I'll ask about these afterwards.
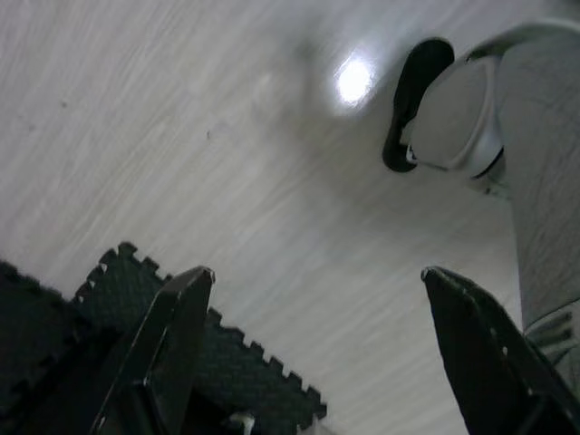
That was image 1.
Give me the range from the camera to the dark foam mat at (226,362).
690mm
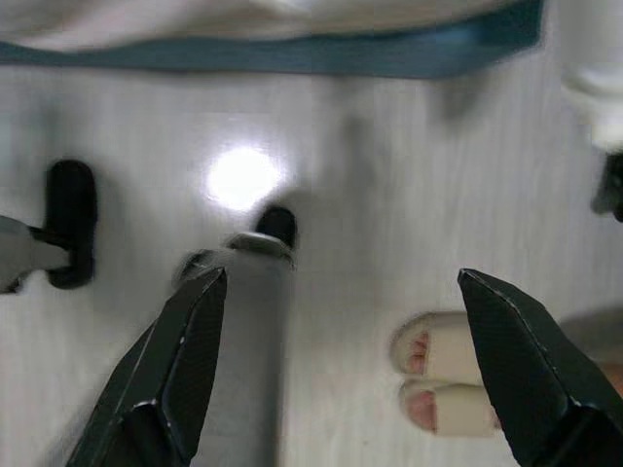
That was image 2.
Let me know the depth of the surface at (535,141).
596mm
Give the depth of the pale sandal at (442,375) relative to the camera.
597mm
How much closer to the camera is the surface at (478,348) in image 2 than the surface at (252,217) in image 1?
515mm
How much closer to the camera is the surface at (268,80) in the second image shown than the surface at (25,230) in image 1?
105mm
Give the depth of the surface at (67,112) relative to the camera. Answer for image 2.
558mm
